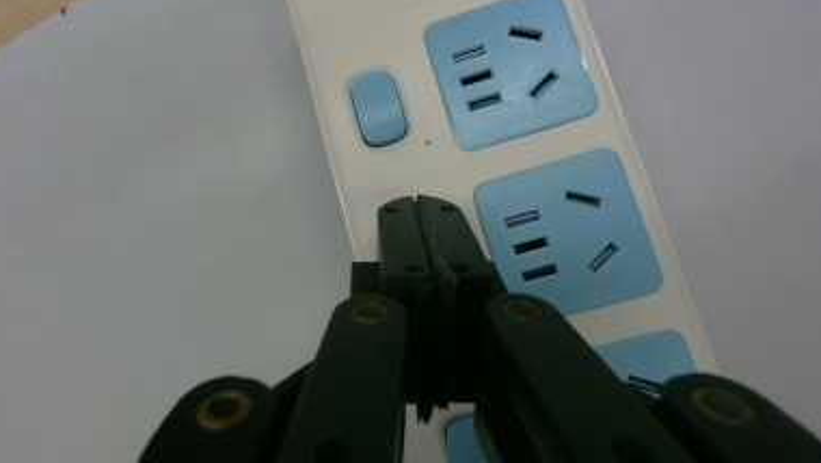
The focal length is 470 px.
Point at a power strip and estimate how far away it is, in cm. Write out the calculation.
Location: (467, 107)
Edge pixels: (346, 218), (624, 116)
Span in pixels = √((624 − 346)² + (218 − 116)²) = 296 px
Physical span ≈ 7.0 cm
Depth = focal length × physical span / span in pixels = 470 × 7.0 / 296 = 11.1 cm
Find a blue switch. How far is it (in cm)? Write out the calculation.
Location: (372, 91)
Edge pixels: (369, 74), (388, 143)
Span in pixels = √((388 − 369)² + (143 − 74)²) = 72 px
Physical span ≈ 1.8 cm
Depth = focal length × physical span / span in pixels = 470 × 1.8 / 72 = 11.8 cm
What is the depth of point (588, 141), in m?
0.108
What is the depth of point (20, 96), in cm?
16.8
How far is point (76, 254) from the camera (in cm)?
15.7
